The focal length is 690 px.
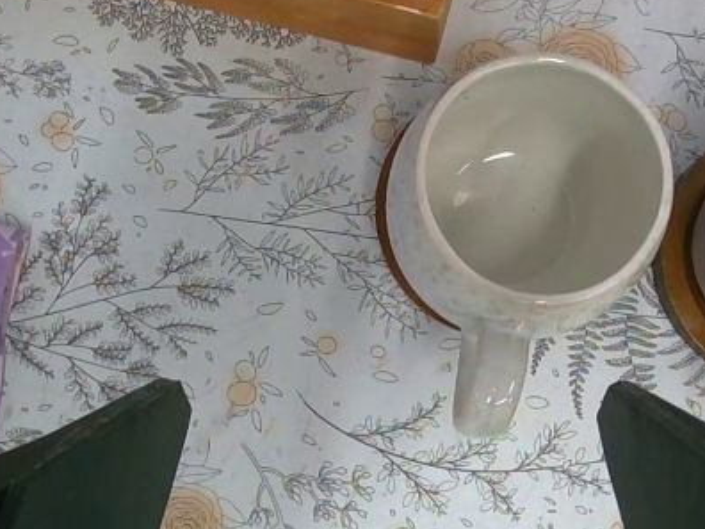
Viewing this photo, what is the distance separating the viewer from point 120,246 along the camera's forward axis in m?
0.311

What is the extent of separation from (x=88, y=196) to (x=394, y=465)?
0.178 m

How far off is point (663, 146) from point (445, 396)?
14.0 cm

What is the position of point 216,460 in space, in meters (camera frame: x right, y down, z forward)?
(-0.059, 0.085, 0.299)

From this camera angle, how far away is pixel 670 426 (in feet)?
0.365

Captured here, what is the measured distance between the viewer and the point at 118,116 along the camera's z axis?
31.7 cm

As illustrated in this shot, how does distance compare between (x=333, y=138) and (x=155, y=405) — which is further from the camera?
(x=333, y=138)

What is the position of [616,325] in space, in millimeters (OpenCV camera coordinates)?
(115, 26, 292)

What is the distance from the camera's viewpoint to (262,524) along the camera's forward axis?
0.969ft

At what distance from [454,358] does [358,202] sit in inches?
3.15

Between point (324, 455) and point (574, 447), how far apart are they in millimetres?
108

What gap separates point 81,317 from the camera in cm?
31.0

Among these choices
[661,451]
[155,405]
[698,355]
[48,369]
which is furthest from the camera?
[48,369]

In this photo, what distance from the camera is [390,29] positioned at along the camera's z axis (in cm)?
28.3

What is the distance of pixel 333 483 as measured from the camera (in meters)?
0.295

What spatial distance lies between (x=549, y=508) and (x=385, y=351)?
9.8 centimetres

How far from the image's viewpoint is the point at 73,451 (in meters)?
0.104

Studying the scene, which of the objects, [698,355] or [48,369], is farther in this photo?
[48,369]

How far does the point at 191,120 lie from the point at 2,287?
0.345ft

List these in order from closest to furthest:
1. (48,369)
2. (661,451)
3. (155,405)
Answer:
(661,451) → (155,405) → (48,369)

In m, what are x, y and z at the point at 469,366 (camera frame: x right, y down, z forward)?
(0.037, 0.033, 0.218)

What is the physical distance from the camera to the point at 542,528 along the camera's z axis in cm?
28.6

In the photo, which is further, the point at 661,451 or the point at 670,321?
the point at 670,321
